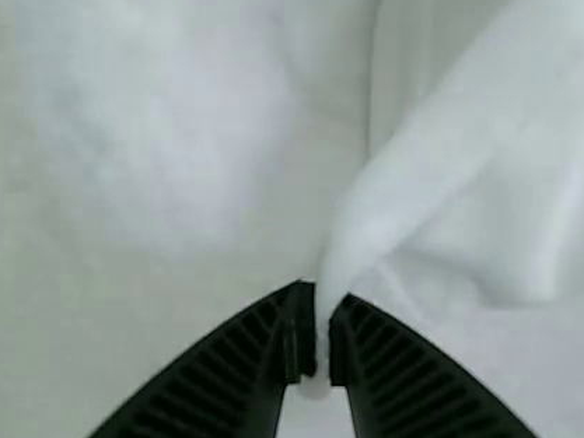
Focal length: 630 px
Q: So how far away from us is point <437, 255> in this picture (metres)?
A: I'd estimate 0.138 m.
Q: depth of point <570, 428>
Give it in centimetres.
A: Depth: 13.8 cm.
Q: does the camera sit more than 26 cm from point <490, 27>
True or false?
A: False
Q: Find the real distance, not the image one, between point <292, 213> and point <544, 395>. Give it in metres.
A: My estimate is 0.069 m.
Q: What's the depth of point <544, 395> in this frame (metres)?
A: The depth is 0.138 m.
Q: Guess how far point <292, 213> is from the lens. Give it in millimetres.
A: Somewhere near 143 mm.
